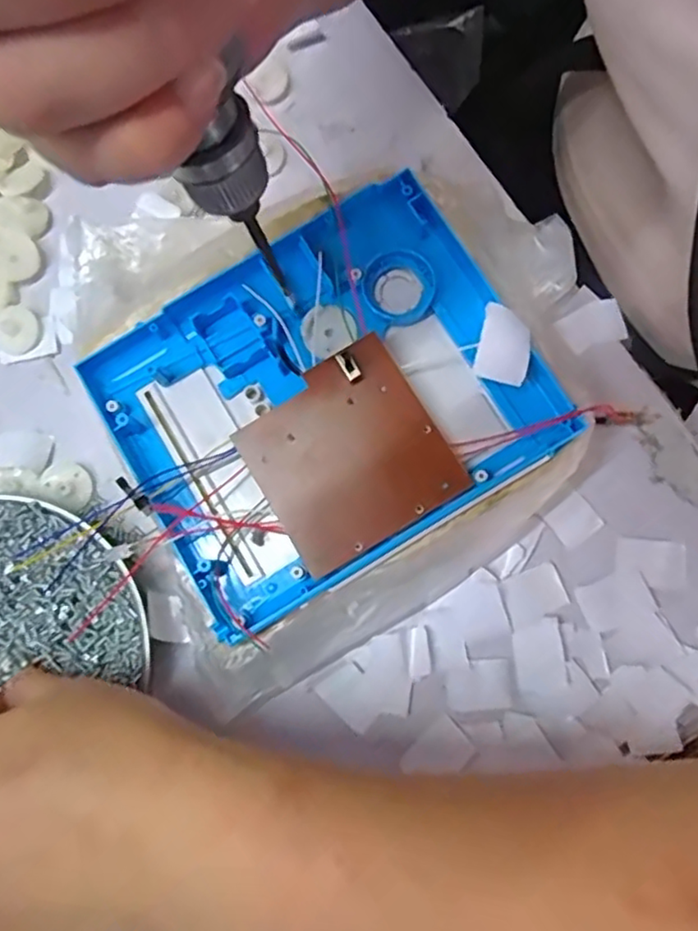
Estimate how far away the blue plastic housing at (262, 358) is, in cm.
27.7
